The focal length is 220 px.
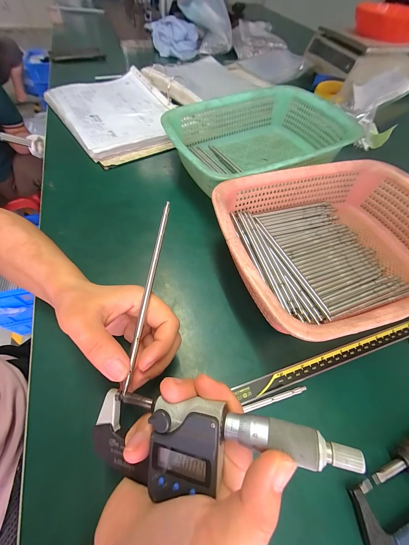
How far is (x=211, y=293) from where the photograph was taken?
28.4 centimetres

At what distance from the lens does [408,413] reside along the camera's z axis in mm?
218

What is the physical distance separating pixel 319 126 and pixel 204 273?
365 millimetres

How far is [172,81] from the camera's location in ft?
1.634

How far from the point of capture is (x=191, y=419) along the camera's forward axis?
0.403 feet

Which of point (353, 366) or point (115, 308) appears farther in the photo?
point (353, 366)

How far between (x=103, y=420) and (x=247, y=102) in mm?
542

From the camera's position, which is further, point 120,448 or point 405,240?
point 405,240

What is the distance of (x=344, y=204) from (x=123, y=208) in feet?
1.224

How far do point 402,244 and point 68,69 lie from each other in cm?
97.0

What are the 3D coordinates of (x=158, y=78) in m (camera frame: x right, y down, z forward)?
(-0.112, -0.478, 0.536)

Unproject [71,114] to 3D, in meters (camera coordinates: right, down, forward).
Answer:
(-0.273, -0.325, 0.447)

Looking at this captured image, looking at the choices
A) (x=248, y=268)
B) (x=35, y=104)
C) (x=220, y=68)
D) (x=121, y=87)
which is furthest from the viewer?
(x=35, y=104)

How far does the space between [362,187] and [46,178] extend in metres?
0.514

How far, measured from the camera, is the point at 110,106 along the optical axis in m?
0.472

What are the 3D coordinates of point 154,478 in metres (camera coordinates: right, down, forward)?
(-0.029, 0.120, 0.127)

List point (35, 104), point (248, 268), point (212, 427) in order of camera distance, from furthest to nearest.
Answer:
point (35, 104) → point (248, 268) → point (212, 427)

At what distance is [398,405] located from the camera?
0.222 meters

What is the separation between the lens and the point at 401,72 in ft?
1.543

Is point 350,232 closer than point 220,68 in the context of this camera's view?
Yes

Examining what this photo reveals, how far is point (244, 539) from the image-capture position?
0.302 feet

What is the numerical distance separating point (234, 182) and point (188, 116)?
0.716 feet

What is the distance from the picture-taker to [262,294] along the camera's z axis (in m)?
0.196
